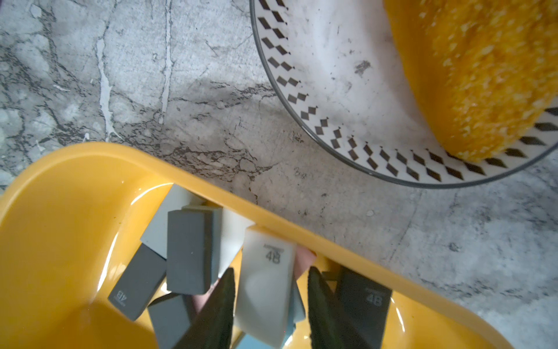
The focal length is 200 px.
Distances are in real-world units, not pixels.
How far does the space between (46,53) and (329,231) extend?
0.263 meters

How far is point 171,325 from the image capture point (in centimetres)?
12.3

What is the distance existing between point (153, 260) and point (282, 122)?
13.0 cm

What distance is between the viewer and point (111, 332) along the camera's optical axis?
0.142 m

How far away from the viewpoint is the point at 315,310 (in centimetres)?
8.2

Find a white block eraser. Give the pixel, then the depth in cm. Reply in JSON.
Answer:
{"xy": [266, 296], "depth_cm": 9.5}

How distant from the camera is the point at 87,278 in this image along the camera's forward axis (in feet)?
0.459

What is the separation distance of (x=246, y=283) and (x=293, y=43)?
0.142 metres

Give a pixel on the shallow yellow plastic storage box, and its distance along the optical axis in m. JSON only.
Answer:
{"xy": [60, 217], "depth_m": 0.107}

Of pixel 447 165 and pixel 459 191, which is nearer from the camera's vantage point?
pixel 447 165

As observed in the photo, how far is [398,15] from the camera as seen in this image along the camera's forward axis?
0.103 meters

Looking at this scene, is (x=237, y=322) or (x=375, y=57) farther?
(x=375, y=57)

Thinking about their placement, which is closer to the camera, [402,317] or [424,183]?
[424,183]

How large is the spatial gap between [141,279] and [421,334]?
19.0cm

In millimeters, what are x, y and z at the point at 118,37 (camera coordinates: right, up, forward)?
(-124, 100, 158)

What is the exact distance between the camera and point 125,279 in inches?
5.30

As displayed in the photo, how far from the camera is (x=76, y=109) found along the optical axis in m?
0.156

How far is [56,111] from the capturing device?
0.156 meters

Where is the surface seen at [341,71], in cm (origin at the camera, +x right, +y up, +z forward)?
(5.0, 6.6, 14.2)
